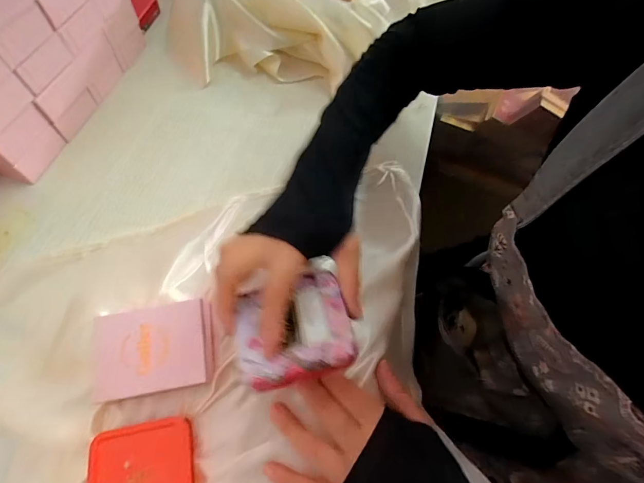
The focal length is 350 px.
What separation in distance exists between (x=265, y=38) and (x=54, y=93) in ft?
0.868

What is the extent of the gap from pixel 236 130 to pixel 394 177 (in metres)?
0.210

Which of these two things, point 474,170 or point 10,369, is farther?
point 474,170

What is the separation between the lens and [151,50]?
1.574 feet

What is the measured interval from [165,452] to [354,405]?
5.63 inches

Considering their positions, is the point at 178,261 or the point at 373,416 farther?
the point at 178,261

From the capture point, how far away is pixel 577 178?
0.800 ft

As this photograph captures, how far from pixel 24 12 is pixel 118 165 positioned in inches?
6.67

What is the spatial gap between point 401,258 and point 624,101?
0.217 meters

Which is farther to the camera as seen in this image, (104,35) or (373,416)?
(104,35)

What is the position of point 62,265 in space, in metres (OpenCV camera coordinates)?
(-0.268, 0.024, 0.349)

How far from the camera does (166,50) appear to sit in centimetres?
47.3

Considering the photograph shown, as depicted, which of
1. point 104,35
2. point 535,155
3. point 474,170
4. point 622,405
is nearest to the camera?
point 622,405

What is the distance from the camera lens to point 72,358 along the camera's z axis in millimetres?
295

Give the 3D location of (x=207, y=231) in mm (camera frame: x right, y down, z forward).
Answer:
(-121, -11, 363)

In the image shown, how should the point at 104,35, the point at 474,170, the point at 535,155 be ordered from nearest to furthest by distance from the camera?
the point at 104,35, the point at 535,155, the point at 474,170

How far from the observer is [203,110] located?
1.488ft

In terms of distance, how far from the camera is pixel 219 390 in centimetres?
28.8

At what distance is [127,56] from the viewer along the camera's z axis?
18.54 inches

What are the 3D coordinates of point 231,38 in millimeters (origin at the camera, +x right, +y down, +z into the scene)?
(-123, -276, 458)

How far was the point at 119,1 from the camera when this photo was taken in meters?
0.421

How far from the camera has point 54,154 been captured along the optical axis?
1.319ft

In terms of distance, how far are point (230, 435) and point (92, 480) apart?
9.7 centimetres
